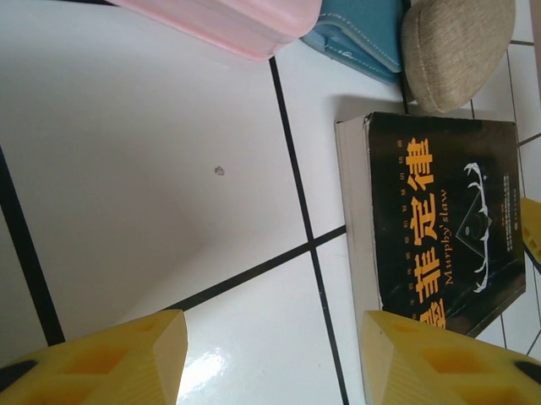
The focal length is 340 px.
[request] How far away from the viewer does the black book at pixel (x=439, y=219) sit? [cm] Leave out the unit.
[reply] 19.1
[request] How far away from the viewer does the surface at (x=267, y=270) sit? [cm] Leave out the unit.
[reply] 13.5
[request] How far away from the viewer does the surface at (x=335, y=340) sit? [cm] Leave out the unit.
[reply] 15.8
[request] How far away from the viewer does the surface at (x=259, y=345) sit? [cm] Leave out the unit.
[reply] 13.1
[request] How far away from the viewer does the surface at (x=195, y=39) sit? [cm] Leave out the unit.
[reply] 11.8
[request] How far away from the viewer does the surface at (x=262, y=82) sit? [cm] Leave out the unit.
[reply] 13.6
